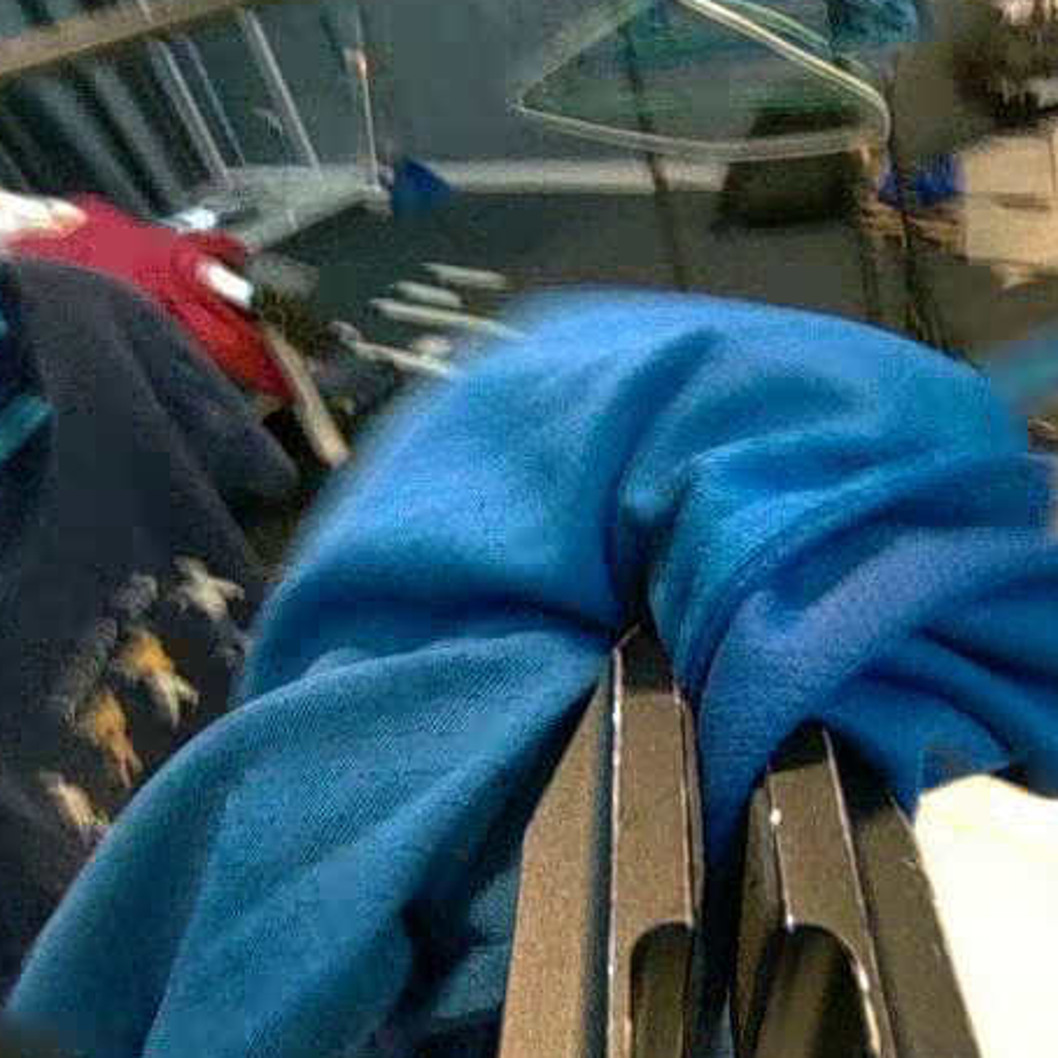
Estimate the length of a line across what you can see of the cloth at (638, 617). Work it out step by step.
Actual span ≈ 10.7 cm
Edge pixels: (110, 837), (1031, 454)
Span in the image = √((1031 - 110)² + (837 - 454)²) = 997 px
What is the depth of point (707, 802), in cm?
7.5
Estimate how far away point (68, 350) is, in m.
0.538
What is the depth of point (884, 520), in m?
0.087
